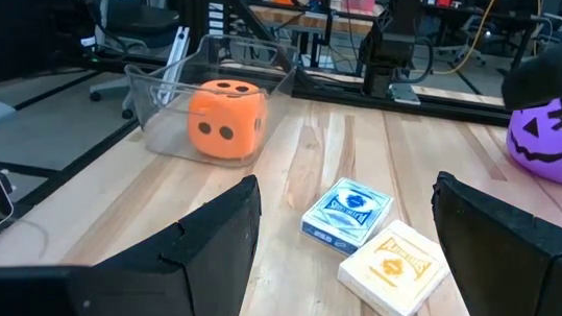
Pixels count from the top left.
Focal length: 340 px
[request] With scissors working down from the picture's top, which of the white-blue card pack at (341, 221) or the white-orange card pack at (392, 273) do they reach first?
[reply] the white-blue card pack
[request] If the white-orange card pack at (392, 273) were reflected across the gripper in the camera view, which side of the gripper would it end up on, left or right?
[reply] left
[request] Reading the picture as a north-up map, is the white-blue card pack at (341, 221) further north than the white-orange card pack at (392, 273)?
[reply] yes
